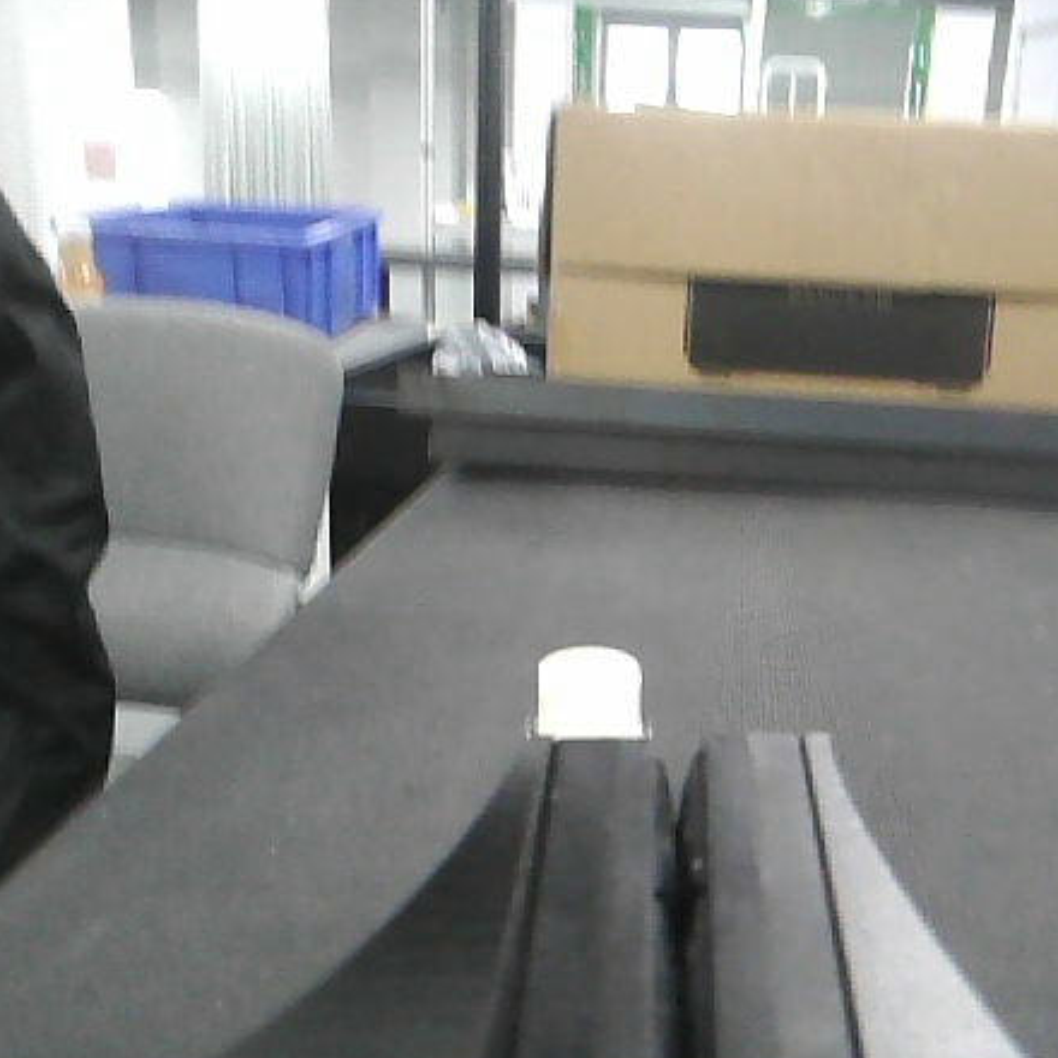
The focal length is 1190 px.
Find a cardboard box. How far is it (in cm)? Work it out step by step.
Pixel: (883, 258)
Endpoints: (840, 394), (851, 118)
Span in pixels = √((851 − 840)² + (394 − 118)²) = 276 px
Physical span ≈ 21.7 cm
Distance from the camera = focal length × physical span ÷ span in pixels = 1190 × 21.7 ÷ 276 = 93.6 cm
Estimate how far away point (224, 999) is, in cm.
36.4
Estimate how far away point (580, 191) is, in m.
0.947
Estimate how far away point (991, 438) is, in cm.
94.5
